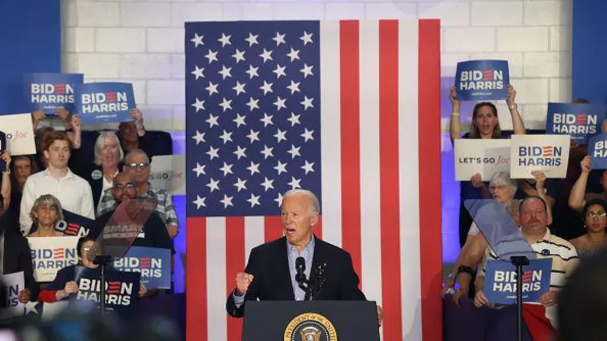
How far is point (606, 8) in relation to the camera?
56.2 feet

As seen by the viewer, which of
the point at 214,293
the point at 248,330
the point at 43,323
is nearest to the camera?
the point at 43,323

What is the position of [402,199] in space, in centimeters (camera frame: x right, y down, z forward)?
(71, 21, 1495)

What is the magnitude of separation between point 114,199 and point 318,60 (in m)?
1.80

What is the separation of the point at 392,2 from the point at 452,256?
7.28 feet

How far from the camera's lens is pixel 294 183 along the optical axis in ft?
49.2

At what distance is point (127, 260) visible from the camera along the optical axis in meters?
14.7

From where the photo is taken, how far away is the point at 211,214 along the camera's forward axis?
1502cm

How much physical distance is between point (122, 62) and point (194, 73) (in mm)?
1945

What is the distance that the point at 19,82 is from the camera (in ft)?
54.9

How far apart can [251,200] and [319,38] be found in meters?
1.30

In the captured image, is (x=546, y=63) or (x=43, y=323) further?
(x=546, y=63)

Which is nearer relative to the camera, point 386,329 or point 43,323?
point 43,323

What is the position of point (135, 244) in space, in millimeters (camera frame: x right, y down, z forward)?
(-1191, 525, 14734)

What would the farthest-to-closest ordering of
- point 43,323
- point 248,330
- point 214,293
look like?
point 214,293 → point 248,330 → point 43,323

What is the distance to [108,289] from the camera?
13852 millimetres

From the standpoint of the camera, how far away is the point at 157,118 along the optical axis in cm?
1692

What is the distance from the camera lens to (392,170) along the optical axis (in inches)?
591

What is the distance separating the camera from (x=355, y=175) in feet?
49.3

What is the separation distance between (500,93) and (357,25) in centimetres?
117

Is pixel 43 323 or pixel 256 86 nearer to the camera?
pixel 43 323

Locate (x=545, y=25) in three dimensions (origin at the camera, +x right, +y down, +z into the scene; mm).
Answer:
(2016, -1209, 17312)

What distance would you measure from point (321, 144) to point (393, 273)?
1068 millimetres
